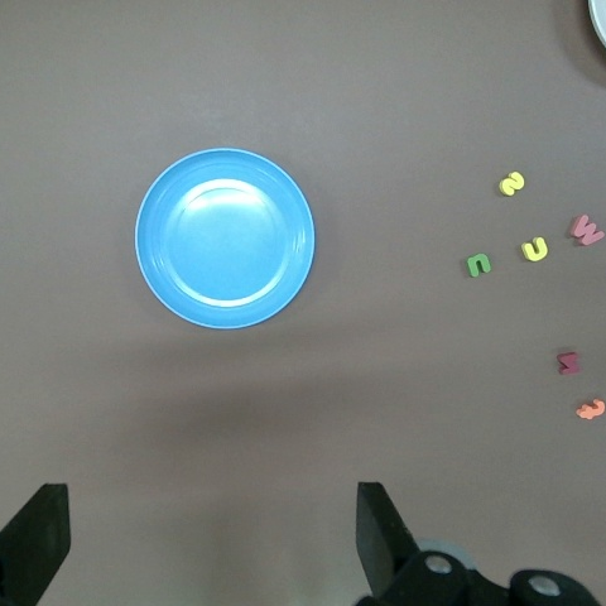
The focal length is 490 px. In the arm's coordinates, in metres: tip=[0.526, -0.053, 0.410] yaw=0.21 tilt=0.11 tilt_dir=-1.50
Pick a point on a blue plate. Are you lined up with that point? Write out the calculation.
Blue plate: pixel (225, 226)
Spot straight below the gripper: (241, 291)
Error right in the image ≈ -0.017 m
Error up in the image ≈ 0.074 m
Image right, in the arm's axes = (cos(yaw), sin(yaw)) = (cos(0.21), sin(0.21)) = (0.978, 0.208)
Image up, in the arm's axes = (-sin(yaw), cos(yaw)) = (-0.208, 0.978)
Move = error right × image right + error up × image up = -0.017 × (0.978, 0.208) + 0.074 × (-0.208, 0.978) = (-0.032, 0.069) m
Goal = tip + move = (0.526, -0.053) + (-0.032, 0.069) = (0.494, 0.016) m
Length of the move = √((-0.032)² + 0.069²) = 0.076 m
Lined up (within 0.02 m)? 0.076 ≥ 0.02, so no
